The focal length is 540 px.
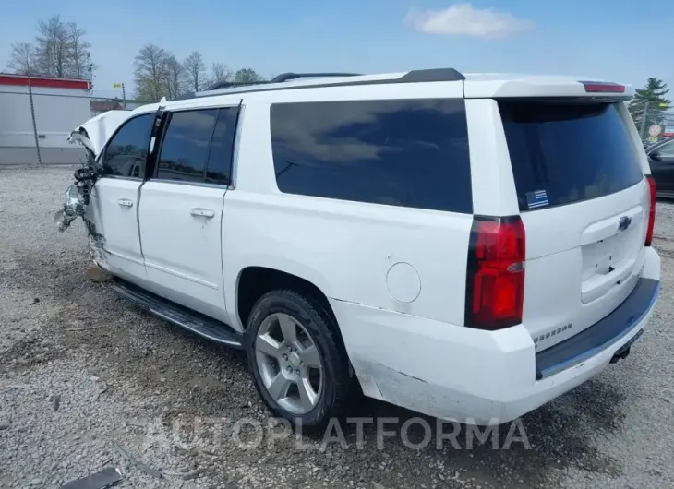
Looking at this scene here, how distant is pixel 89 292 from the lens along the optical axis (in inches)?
215

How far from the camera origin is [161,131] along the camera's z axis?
161 inches

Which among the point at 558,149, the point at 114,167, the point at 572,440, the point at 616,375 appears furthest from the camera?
the point at 114,167

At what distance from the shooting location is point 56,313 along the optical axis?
488 centimetres

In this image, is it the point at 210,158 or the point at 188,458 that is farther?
the point at 210,158

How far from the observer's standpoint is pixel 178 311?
404cm

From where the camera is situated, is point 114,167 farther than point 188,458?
Yes

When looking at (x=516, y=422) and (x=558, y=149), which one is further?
(x=516, y=422)

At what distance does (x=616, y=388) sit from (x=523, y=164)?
6.89ft

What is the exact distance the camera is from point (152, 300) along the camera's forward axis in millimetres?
4324

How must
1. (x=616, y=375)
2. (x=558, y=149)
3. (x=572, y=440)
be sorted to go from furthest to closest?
(x=616, y=375) > (x=572, y=440) > (x=558, y=149)

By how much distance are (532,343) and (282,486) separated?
1.41 m

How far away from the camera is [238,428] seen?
3.18 m

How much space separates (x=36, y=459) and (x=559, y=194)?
2.95m

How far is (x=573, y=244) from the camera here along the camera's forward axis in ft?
7.95

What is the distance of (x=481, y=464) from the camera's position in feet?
9.41

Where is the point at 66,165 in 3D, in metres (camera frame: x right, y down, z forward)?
(-9.35, -2.72, 18.69)

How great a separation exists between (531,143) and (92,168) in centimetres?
392

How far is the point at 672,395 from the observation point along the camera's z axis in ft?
11.5

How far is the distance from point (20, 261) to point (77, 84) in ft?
69.9

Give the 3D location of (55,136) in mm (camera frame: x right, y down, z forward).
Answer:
(-12637, -4876, 24344)

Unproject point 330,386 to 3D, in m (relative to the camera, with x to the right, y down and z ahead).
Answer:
(-0.04, 0.74, 2.84)

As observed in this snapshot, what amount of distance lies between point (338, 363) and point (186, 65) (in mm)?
38168
